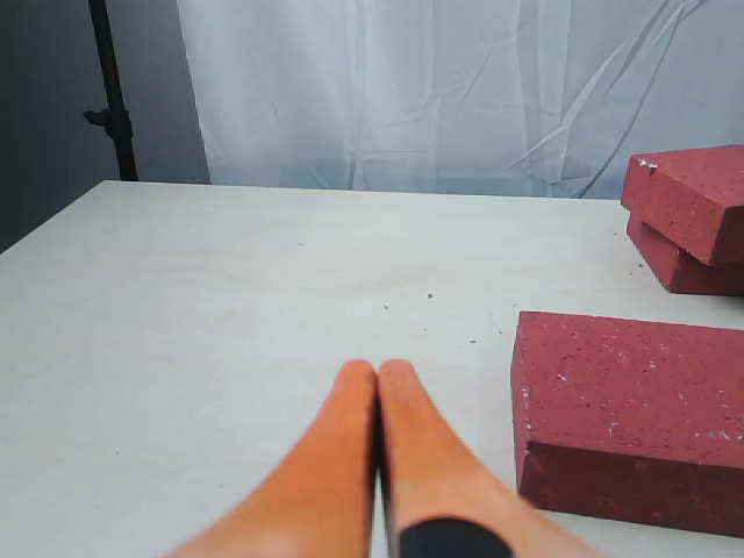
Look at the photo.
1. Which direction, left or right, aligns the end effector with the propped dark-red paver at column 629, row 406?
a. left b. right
b
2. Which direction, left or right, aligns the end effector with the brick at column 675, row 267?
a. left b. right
b
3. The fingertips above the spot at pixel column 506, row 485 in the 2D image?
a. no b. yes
b
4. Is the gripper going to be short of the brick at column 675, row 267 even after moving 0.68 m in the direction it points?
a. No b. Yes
a
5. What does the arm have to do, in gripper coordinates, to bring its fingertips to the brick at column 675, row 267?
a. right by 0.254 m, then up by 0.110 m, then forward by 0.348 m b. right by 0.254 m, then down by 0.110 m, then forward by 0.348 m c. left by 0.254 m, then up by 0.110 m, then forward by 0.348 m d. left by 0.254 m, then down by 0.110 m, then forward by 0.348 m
b
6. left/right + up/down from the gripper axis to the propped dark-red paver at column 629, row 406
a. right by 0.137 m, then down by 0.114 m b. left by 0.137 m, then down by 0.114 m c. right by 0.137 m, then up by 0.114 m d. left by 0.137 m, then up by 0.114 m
a
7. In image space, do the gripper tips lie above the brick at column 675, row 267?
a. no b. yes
a
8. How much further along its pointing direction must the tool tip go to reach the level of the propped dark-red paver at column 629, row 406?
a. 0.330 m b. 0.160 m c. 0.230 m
b
